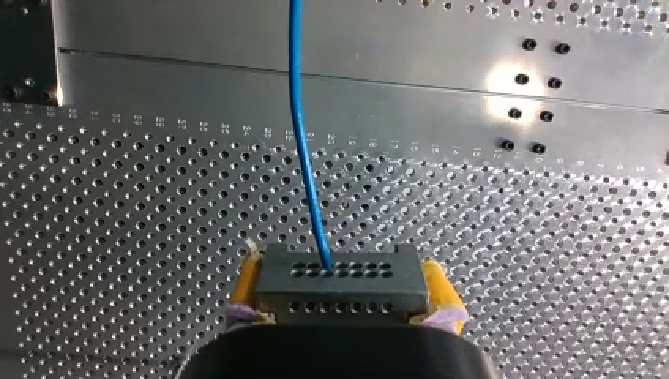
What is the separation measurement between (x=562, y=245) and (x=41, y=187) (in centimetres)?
51.7

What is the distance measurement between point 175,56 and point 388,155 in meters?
0.213

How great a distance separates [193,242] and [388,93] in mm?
242

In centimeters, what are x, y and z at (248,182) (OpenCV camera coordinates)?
(-8.5, -2.0, 46.0)

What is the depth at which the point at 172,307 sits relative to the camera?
50.4 cm

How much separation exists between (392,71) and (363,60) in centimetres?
2.8

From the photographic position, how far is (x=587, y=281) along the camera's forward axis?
500 mm

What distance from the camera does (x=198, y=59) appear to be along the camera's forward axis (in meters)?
0.424

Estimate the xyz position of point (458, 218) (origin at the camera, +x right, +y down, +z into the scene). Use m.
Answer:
(0.122, 0.016, 0.474)

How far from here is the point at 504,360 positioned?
1.726 ft

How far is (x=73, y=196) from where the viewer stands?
1.516 ft

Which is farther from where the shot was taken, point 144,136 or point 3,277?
point 3,277

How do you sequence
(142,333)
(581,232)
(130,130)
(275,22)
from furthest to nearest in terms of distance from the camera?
(142,333)
(581,232)
(130,130)
(275,22)

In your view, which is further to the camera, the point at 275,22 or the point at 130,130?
the point at 130,130

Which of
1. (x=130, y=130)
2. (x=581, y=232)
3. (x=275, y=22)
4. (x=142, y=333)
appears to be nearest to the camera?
(x=275, y=22)

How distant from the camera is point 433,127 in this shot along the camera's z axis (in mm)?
445

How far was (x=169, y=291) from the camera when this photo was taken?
1.631 feet

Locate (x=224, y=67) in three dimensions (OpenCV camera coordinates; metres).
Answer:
(-0.101, -0.122, 0.429)

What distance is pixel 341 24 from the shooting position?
416 mm

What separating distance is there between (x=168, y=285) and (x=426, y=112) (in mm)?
313

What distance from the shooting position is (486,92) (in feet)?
1.436

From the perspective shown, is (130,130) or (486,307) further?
(486,307)

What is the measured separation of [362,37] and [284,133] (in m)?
0.111
